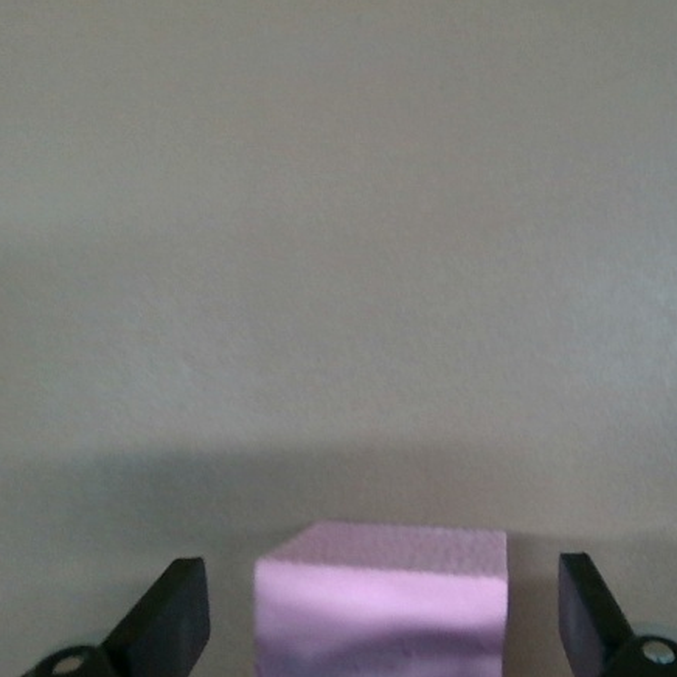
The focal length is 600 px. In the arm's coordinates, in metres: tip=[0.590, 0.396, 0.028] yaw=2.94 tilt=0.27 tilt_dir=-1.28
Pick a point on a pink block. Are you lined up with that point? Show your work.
Pink block: at (379, 621)
Going straight down, the gripper lands at: (384, 562)
Gap right in the image ≈ 0.005 m
Gap up in the image ≈ -0.005 m
Image right, in the arm's axes = (cos(yaw), sin(yaw)) = (cos(2.94), sin(2.94)) = (-0.980, 0.200)
Image up, in the arm's axes = (-sin(yaw), cos(yaw)) = (-0.200, -0.980)
Move = gap right · image right + gap up · image up = 0.005 · (-0.980, 0.200) + (-0.005) · (-0.200, -0.980) = (-0.004, 0.006) m
New position = tip + move = (0.590, 0.396) + (-0.004, 0.006) = (0.586, 0.402) m
Length of the move = √((-0.004)² + 0.006²) = 0.007 m
Lined up (within 0.02 m)? 0.007 < 0.02, so yes
